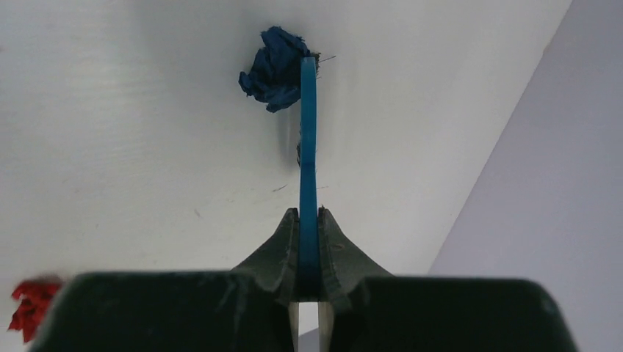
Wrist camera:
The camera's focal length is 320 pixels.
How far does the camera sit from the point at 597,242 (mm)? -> That's 324 mm.
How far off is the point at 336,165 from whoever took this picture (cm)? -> I'd estimate 27.9 cm.
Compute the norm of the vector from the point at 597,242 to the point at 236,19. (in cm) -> My estimate is 40.6 cm.
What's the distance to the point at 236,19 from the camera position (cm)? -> Roughly 17.7 cm from the viewpoint.
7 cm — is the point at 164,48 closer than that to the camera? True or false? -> False.
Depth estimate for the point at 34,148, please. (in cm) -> Close to 17.0 cm.
